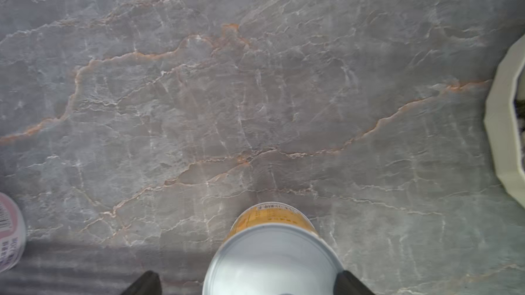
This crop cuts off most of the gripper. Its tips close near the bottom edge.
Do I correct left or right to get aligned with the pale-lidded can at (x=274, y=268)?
right
